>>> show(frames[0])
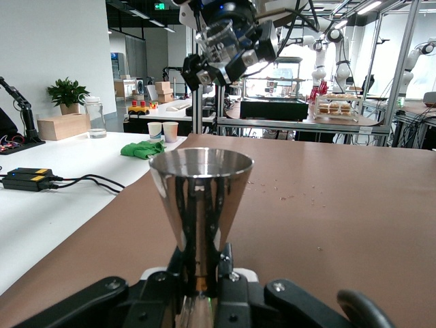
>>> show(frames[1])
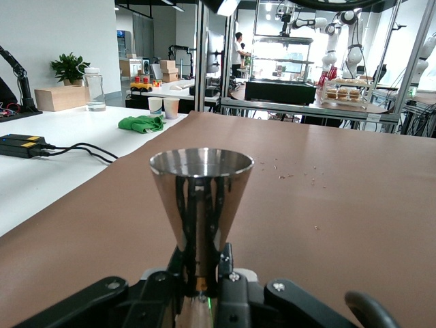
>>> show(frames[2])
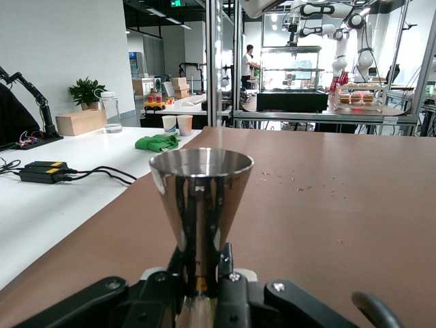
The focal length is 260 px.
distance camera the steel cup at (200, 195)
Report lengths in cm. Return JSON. {"result_cm": 10.1}
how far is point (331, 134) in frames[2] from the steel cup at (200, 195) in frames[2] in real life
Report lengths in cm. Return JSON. {"result_cm": 123.0}
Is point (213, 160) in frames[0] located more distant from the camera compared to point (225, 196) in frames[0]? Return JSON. {"result": true}
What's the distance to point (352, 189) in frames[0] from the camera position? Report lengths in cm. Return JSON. {"result_cm": 75.9}
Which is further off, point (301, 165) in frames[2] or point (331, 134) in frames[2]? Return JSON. {"result": "point (331, 134) in frames[2]"}
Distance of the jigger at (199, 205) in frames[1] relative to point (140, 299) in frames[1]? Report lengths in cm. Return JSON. {"result_cm": 4.4}
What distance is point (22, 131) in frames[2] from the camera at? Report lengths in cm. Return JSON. {"result_cm": 131.3}
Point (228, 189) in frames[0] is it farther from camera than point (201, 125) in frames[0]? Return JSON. {"result": false}
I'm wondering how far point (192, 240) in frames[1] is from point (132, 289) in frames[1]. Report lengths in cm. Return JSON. {"result_cm": 3.3}
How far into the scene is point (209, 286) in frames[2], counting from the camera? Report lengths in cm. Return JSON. {"result_cm": 12.7}
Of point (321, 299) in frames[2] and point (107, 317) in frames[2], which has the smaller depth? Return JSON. {"result": "point (107, 317) in frames[2]"}
